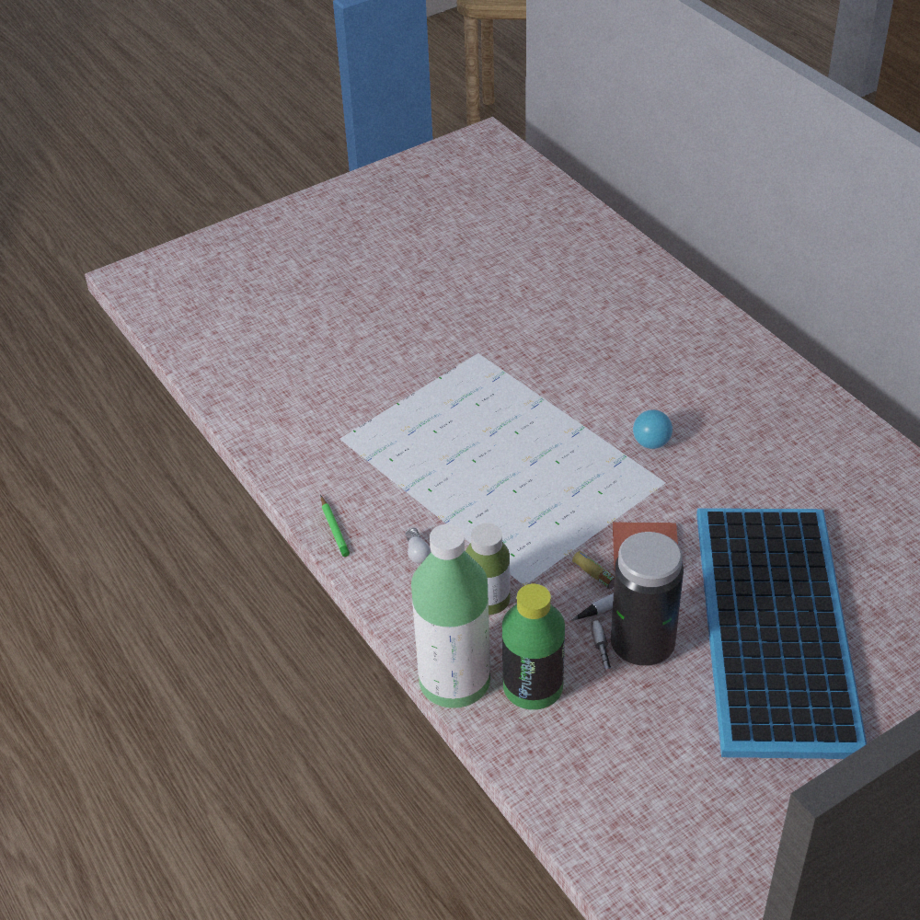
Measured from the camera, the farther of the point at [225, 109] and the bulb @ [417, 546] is the point at [225, 109].
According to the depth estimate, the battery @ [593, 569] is 1.51 metres from the camera.
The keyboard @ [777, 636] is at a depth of 1.44 metres.
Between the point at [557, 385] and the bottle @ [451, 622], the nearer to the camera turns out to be the bottle @ [451, 622].
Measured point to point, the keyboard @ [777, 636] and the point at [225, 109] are 2.57 metres apart.
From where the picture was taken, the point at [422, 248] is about 1.92 metres away.
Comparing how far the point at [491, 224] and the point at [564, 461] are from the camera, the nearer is the point at [564, 461].
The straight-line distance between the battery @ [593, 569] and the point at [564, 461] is 0.17 metres.
